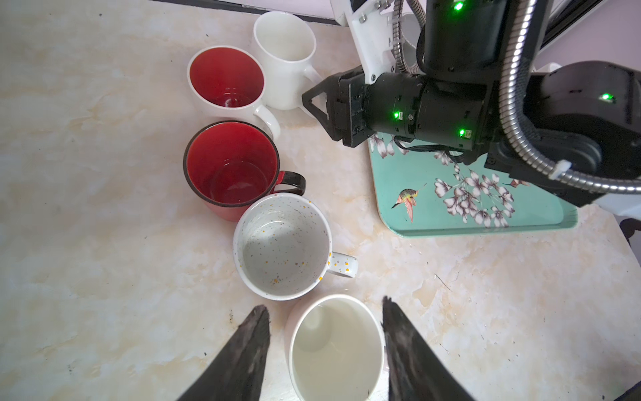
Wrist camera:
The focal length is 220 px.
in the frame, does the white mug at 285,256 sit left or right of the green flowered tray at 437,196?
left
are my fingertips right of the red mug at 230,160? Answer yes or no.
Yes.
Answer down or up: on screen, which way is the white mug at 285,256 from the red mug at 230,160?
down
Moving forward 54 centimetres, would the gripper's fingertips stop short of the green flowered tray at 437,196? Answer yes or no.
No.
